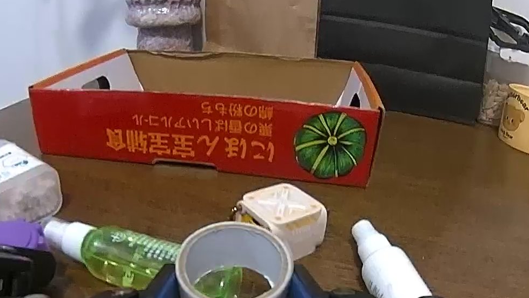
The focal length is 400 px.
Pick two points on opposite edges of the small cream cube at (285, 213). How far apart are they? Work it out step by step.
Actual size ≈ 5.4 cm
Opposite edges: (255, 190), (322, 242)
Size in the image = sqrt((322 - 255)^2 + (242 - 190)^2) = 85 px
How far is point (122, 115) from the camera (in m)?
0.346
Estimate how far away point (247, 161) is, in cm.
34.5
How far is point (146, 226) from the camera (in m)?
0.278
